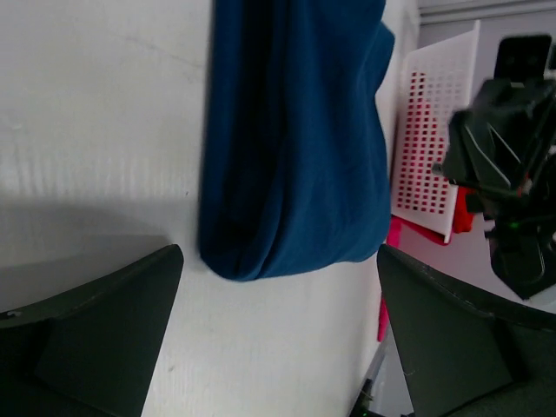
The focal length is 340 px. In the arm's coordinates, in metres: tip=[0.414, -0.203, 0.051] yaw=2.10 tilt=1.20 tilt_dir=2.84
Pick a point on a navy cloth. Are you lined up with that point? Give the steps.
Navy cloth: pixel (296, 190)
Spot straight below the gripper: (218, 243)
Offset right in the image ≈ 0.018 m
Offset up in the image ≈ 0.025 m
Image right, in the arm's axes = (cos(yaw), sin(yaw)) = (cos(2.10), sin(2.10)) = (-0.505, 0.863)
Image up, in the arm's axes = (-sin(yaw), cos(yaw)) = (-0.863, -0.505)
Move = offset right * image right + offset up * image up = 0.018 * (-0.505, 0.863) + 0.025 * (-0.863, -0.505) = (-0.031, 0.003) m
Goal = tip + move = (0.414, -0.203) + (-0.031, 0.003) = (0.383, -0.200) m
Distance to move = sqrt((-0.031)^2 + 0.003^2) = 0.031 m
Lined up (within 0.02 m)? 0.031 >= 0.02, so no
